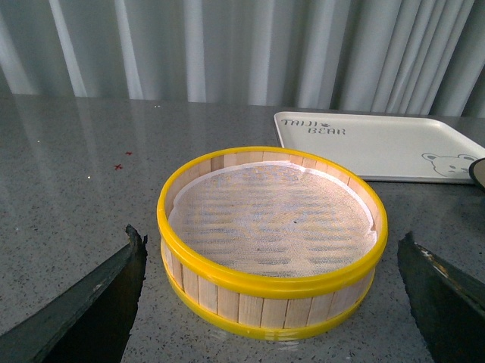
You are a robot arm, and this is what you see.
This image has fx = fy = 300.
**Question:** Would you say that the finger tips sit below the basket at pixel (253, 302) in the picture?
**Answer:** No.

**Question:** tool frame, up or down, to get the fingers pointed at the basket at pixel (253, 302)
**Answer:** Shift down.

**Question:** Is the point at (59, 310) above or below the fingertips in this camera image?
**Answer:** In the camera image, the point at (59, 310) is below the fingertips.

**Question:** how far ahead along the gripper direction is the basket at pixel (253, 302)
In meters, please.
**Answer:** I'd say 0.068 meters.

